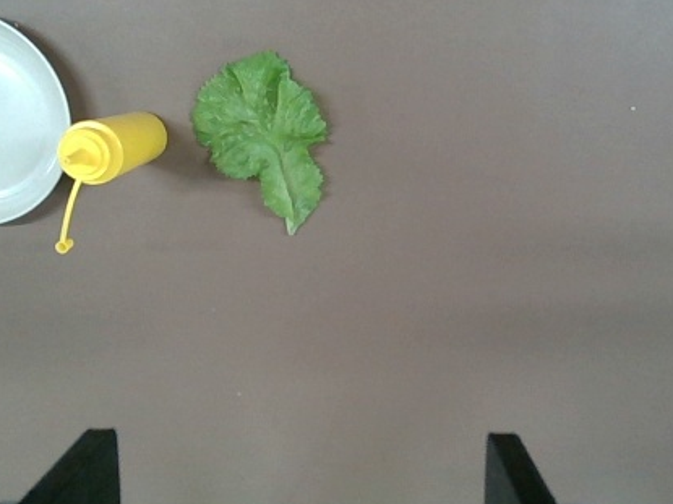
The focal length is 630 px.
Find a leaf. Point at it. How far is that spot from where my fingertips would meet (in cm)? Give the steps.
Where the fingertips would meet: pixel (308, 448), depth ≈ 16.4 cm
Leaf: pixel (257, 119), depth ≈ 58.1 cm
Ahead = object depth − fingertip depth = 58.1 − 16.4 = 41.7 cm
Right of the fingertips ≈ -7.5 cm
Down from the fingertips ≈ -15.3 cm
Straight-line distance = √(ahead² + right² + down²) = √(41.7² + (-7.5)² + (-15.3)²) = 45.0 cm
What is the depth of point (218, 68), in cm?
58.6
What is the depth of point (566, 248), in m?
0.63
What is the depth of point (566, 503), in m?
0.69
